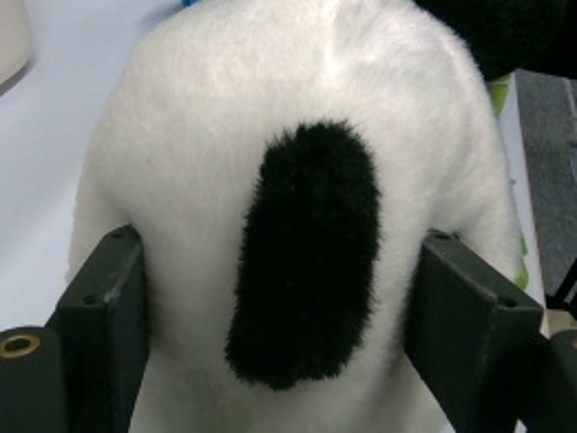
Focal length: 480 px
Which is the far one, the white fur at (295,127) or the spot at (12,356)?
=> For the white fur at (295,127) versus the spot at (12,356), the deeper object is the white fur at (295,127).
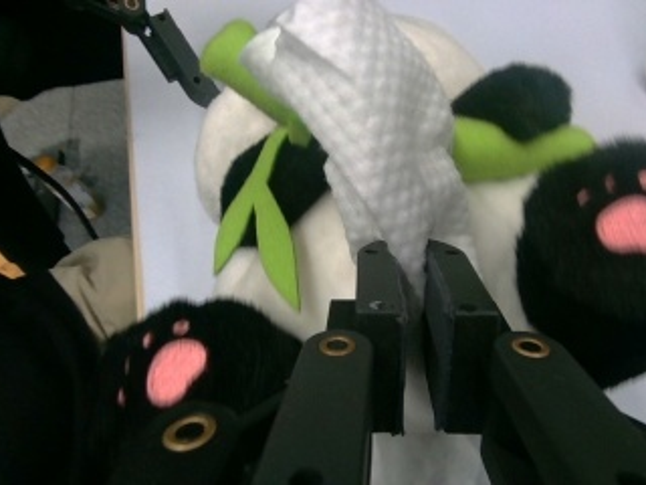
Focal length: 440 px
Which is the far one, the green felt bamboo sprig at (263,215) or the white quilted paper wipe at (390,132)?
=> For the green felt bamboo sprig at (263,215) versus the white quilted paper wipe at (390,132), the deeper object is the green felt bamboo sprig.
